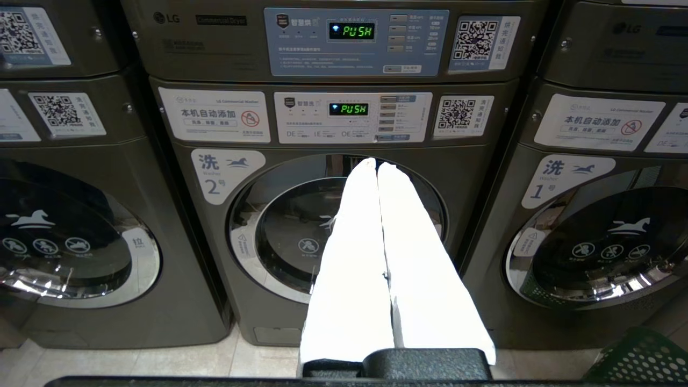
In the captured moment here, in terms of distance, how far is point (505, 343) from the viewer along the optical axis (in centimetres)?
122.5

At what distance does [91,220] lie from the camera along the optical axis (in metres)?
0.819

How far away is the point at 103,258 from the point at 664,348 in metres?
1.556

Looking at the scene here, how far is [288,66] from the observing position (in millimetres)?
577

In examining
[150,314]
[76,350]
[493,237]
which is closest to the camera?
[493,237]

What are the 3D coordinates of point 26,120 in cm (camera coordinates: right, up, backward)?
(-57.6, 13.7, -63.0)

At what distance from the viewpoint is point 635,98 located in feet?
2.022

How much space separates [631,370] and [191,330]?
1.359m

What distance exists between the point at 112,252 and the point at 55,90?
453 millimetres

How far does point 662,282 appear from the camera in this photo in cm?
97.8

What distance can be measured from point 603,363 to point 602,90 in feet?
2.840

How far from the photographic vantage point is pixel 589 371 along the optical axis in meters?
1.054

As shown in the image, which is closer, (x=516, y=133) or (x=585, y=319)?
(x=516, y=133)

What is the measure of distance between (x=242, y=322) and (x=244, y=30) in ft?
2.984

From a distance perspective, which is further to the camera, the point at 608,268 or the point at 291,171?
the point at 608,268

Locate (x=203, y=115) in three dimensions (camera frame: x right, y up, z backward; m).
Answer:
(-0.258, 0.146, -0.639)

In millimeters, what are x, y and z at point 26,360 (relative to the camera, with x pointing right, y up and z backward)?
(-1087, -560, -1191)

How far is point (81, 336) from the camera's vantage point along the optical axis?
1.145 meters

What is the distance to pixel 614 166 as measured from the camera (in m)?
0.714

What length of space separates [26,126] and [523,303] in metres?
1.275

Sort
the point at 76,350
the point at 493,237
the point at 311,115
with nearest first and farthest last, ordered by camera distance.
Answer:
the point at 311,115 < the point at 493,237 < the point at 76,350

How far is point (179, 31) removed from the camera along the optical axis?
1.774 ft

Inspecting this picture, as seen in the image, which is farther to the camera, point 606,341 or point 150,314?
point 606,341
